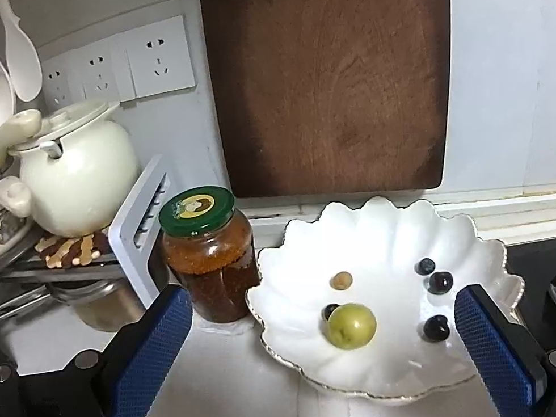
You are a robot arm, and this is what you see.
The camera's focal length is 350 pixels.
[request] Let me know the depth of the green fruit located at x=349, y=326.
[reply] ~32.7 cm
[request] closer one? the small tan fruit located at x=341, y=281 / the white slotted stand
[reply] the white slotted stand
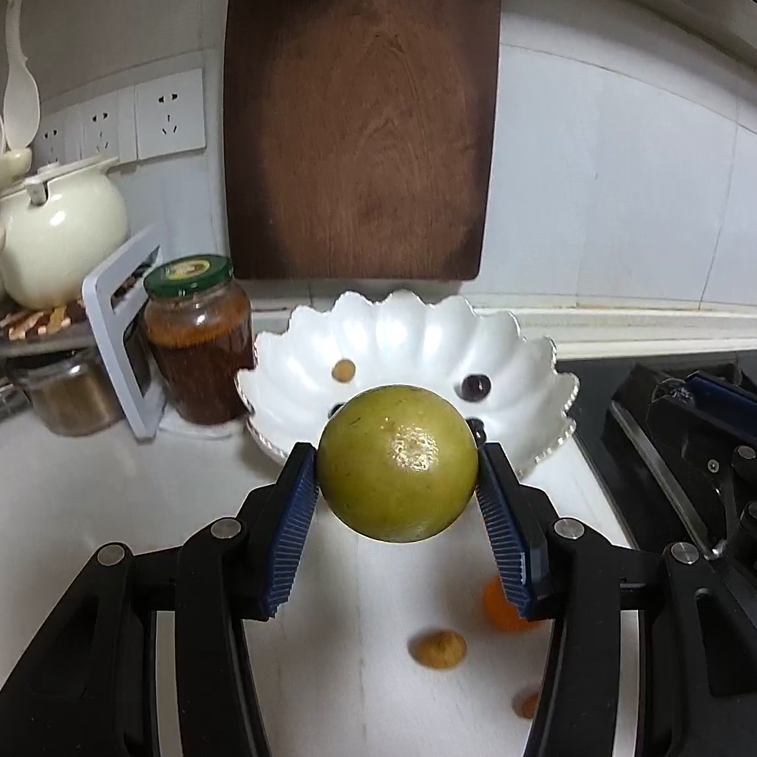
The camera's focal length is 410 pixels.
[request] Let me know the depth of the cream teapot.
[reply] ~25.5 cm
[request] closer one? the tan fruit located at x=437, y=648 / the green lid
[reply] the tan fruit
